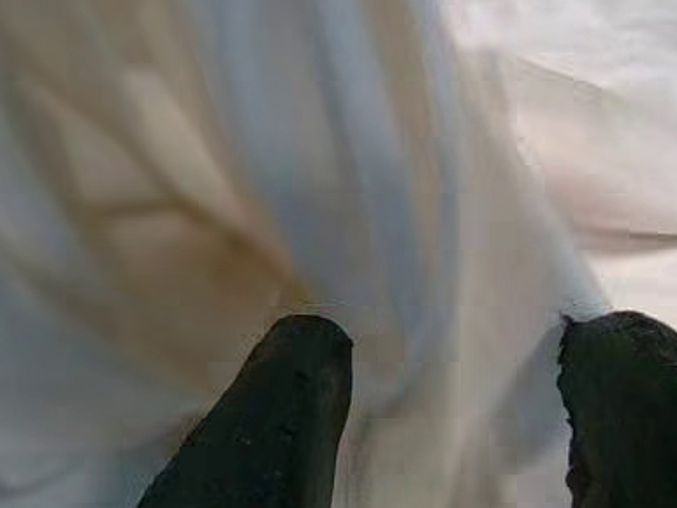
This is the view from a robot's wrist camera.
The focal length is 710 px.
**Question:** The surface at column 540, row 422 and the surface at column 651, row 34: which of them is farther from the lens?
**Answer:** The surface at column 651, row 34.

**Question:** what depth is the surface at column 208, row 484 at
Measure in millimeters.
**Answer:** 66 mm.

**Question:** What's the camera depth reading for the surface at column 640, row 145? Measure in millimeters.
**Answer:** 202 mm.

